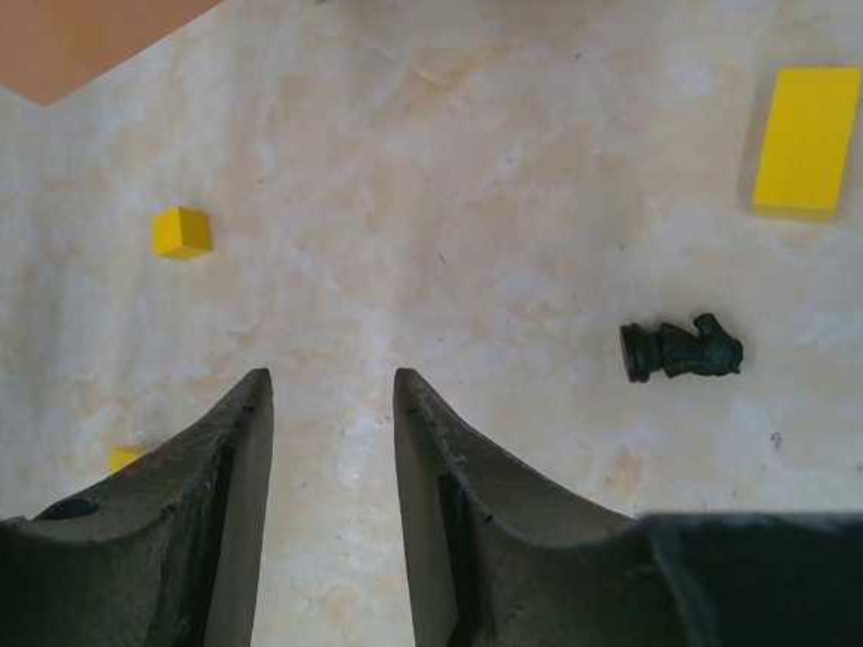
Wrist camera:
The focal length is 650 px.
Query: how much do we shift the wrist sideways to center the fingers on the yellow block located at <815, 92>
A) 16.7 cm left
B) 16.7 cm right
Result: B)
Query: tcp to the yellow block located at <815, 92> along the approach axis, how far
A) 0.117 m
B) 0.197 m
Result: A)
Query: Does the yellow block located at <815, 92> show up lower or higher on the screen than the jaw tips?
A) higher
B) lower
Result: A)
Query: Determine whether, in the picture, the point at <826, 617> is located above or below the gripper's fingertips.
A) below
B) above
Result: A)
